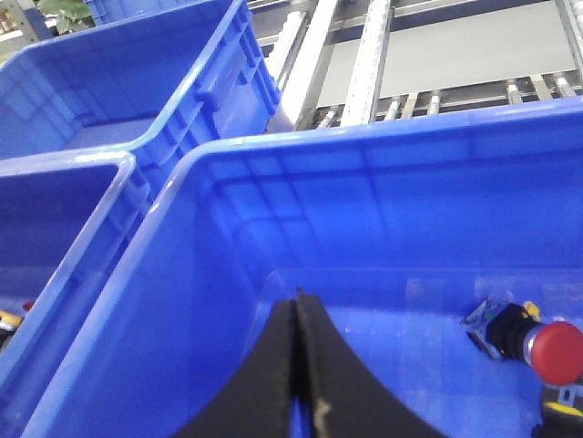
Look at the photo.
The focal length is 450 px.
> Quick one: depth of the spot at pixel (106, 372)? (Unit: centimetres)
The depth is 26.1 centimetres.
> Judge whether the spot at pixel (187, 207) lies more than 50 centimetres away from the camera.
no
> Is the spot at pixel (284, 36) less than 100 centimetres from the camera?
yes
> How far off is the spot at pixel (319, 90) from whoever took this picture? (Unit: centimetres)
I'd estimate 70.2 centimetres.
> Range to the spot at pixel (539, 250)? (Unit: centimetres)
The camera is 34.7 centimetres from the spot at pixel (539, 250).
